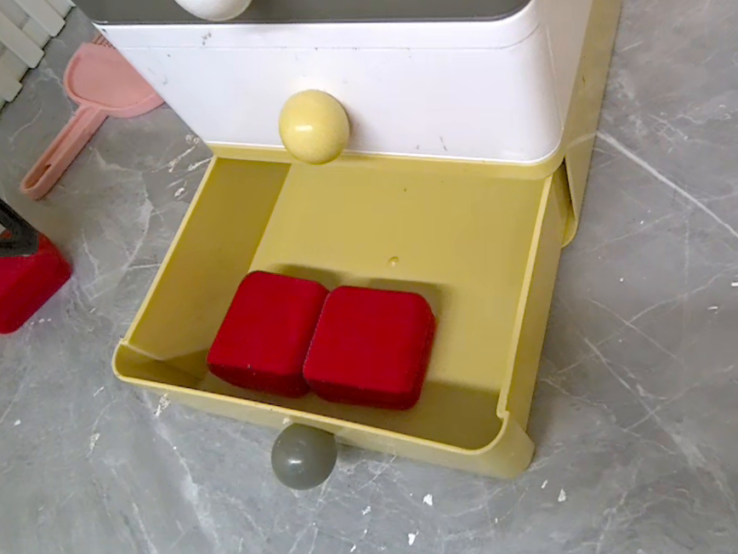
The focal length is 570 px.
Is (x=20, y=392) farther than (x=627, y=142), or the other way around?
(x=20, y=392)

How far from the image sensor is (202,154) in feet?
1.46

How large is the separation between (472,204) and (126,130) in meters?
0.29

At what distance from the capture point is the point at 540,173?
247 mm

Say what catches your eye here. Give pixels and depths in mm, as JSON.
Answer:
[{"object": "drawer chest", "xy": [369, 71], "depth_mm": 227}]

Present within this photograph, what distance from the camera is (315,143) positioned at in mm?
246

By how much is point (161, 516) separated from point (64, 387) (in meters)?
0.11

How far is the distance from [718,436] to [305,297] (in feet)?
0.70

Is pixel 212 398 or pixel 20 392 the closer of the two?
pixel 212 398

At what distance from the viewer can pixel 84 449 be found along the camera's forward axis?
0.36 m

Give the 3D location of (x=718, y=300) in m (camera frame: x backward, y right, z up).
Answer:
(-0.255, 0.174, -0.011)

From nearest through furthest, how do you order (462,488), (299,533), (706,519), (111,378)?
(706,519)
(462,488)
(299,533)
(111,378)

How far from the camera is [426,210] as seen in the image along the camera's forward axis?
1.128 ft

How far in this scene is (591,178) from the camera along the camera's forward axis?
314mm

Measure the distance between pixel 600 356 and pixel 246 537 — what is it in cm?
19.6

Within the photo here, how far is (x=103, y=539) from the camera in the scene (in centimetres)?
33.4

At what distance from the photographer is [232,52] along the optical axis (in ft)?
0.82

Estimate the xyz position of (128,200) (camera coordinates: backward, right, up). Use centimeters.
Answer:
(-45.2, -16.1, 4.9)
